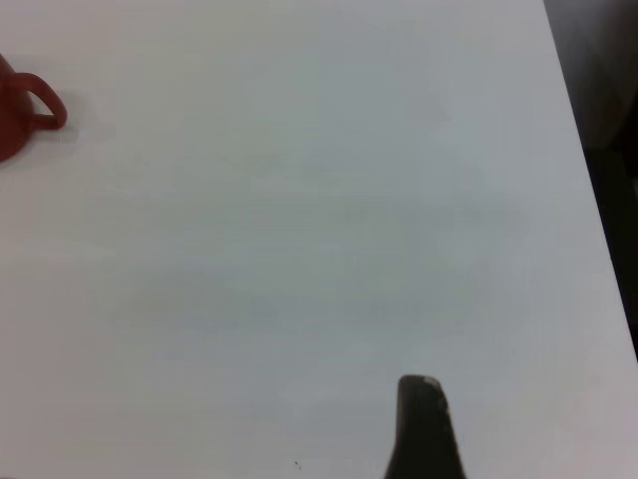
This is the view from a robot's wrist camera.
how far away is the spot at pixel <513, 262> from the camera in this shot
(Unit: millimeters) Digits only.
526
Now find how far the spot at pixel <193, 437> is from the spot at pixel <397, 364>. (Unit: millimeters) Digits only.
157
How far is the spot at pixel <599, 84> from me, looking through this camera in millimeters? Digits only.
1006
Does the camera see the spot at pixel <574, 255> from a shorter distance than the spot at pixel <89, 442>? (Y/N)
N.
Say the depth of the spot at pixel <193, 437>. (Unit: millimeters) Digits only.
456
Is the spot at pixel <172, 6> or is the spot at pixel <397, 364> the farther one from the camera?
spot at pixel <172, 6>
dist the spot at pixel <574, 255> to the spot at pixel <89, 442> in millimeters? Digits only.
400
